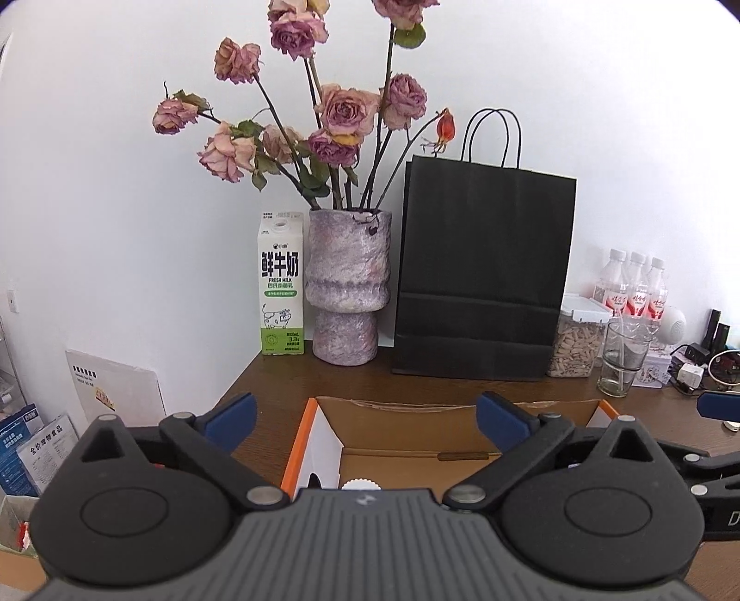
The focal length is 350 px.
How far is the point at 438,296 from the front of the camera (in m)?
0.492

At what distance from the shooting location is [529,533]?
4.5 cm

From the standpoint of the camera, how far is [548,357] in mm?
493

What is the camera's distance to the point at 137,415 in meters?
0.784

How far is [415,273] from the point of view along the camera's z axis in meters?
0.486

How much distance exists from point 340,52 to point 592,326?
24.93 inches

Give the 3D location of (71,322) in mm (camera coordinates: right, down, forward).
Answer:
(-860, 39, 731)

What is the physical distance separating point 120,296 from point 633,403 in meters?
1.080

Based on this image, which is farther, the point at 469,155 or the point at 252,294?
the point at 252,294

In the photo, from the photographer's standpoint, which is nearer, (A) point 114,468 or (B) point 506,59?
(A) point 114,468

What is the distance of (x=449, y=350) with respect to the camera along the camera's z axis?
0.510m

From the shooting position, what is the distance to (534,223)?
0.445 metres

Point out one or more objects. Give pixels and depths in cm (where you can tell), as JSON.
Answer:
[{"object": "black paper bag", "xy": [486, 273], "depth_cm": 47.7}, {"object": "milk carton", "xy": [281, 287], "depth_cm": 52.7}, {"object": "open cardboard box", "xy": [416, 409], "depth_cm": 32.6}, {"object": "white ribbed cap", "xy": [361, 484]}]

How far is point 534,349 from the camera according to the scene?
1.617 ft

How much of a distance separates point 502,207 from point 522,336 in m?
0.195

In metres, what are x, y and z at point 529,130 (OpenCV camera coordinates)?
(0.283, -0.311, 0.494)

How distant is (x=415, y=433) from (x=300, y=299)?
0.292 metres

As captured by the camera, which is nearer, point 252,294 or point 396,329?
point 396,329
